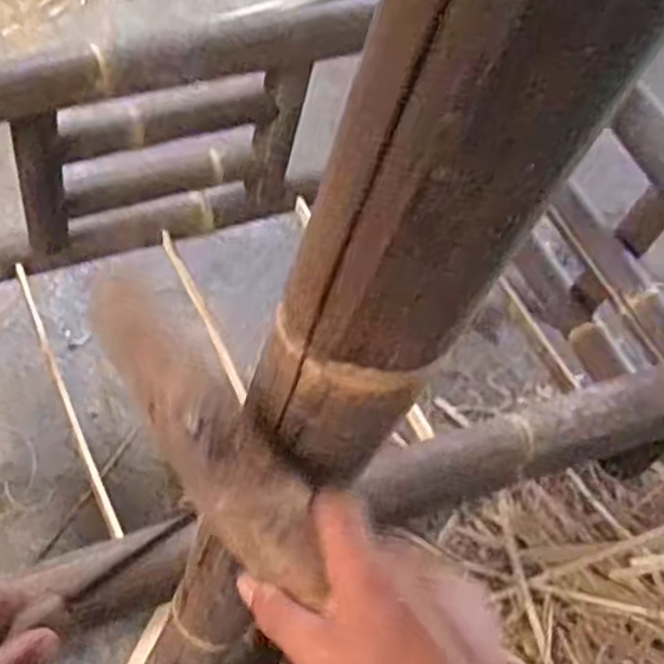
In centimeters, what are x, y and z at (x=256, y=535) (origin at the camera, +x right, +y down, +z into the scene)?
(-3.9, 10.5, 40.0)

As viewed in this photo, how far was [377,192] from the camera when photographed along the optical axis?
0.31 metres

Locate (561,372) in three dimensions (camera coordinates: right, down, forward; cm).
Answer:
(31.1, 6.7, 121.0)

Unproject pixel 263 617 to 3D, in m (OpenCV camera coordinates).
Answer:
(-0.035, 0.148, 0.397)

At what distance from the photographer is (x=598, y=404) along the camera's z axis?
3.712 feet

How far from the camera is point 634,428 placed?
1.20 m

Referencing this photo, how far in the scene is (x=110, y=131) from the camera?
1046 mm

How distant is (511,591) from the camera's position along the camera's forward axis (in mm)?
1289

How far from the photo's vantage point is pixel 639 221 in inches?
51.73

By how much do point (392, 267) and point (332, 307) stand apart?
4.1 centimetres

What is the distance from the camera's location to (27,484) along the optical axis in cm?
125.1

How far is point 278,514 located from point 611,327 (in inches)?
44.77

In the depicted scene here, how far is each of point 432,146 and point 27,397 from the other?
120.9 centimetres

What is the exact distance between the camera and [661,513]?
1.41m

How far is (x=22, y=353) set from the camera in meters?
1.39

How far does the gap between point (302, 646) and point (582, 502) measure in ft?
3.63
